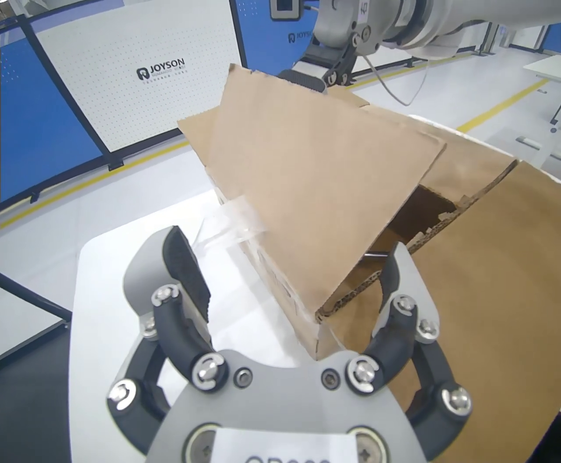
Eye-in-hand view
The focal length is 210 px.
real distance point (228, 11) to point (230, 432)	8.3 feet
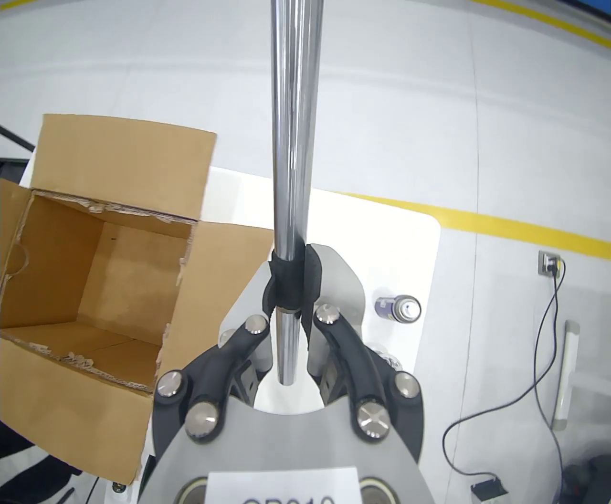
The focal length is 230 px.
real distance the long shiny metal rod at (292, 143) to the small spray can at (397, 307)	1.0 feet
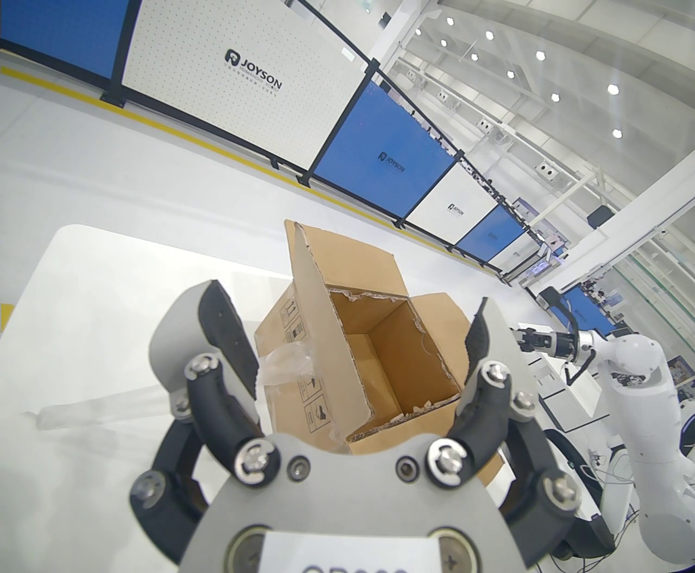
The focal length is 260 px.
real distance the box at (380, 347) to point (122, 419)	1.5 feet
